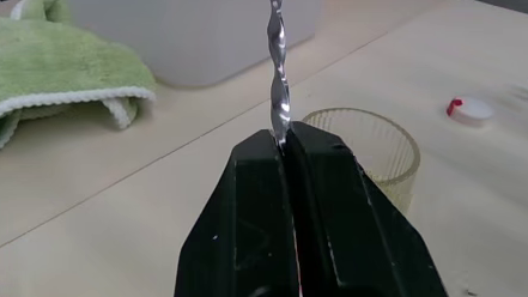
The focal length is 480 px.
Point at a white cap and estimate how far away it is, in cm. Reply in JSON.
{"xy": [471, 110], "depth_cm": 43.7}
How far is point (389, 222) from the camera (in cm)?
6.5
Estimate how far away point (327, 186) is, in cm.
6.9
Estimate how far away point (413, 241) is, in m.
0.064
